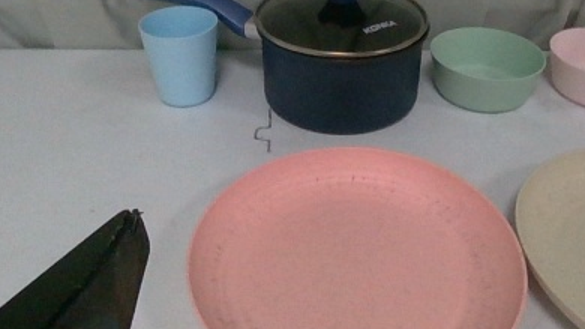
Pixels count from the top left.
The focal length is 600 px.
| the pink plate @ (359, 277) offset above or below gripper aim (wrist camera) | Down: 10 inches |
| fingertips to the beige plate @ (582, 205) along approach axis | 12 inches |
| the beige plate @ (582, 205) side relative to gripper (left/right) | Right |
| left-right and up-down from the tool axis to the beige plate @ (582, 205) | Right: 8 inches, down: 10 inches |
